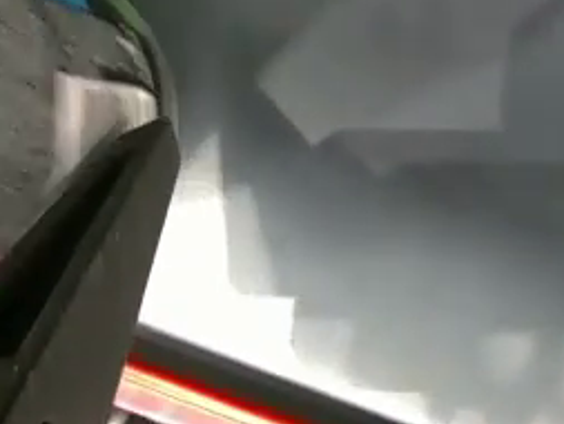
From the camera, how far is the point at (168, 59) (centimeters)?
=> 15.5 centimeters.
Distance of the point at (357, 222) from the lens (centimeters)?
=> 15.3 centimeters.
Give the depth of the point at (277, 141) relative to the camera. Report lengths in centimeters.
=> 15.4 centimeters.
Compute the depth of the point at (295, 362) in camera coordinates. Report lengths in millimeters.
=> 159 millimeters.
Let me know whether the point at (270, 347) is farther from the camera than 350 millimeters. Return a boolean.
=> False
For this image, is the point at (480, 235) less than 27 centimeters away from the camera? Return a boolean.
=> True
